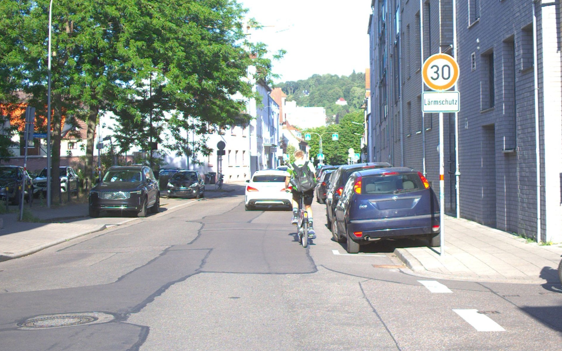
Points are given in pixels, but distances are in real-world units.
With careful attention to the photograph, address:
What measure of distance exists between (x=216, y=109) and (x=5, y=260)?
32468mm

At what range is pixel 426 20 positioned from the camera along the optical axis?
3581 cm

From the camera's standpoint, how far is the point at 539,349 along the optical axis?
8035 mm

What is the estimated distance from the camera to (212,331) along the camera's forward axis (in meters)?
8.84

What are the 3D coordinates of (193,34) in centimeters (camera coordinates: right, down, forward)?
(-353, -561, 4054)

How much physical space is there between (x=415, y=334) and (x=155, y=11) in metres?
34.2

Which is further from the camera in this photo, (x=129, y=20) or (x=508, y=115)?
(x=129, y=20)

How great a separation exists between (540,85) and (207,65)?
2878 cm

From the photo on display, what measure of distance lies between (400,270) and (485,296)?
368 centimetres

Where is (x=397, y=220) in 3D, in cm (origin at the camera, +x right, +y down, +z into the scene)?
(198, 76, 1719)

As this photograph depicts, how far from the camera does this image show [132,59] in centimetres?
4554

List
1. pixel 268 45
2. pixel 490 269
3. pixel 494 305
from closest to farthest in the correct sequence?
pixel 494 305
pixel 490 269
pixel 268 45

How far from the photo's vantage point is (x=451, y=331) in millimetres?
8831

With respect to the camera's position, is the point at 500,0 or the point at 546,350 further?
the point at 500,0

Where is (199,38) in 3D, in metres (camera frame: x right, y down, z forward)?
(-3.25, -5.44, 40.30)

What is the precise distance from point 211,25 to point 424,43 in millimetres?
13806

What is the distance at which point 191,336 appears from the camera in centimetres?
859

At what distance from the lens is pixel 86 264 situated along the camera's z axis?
15558 millimetres

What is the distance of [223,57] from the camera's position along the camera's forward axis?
4511cm

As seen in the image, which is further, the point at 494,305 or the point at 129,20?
the point at 129,20

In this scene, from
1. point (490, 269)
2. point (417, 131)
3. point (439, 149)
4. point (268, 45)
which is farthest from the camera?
point (268, 45)

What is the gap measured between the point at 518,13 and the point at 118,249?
29.5ft

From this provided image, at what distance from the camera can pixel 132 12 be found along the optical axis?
134 ft
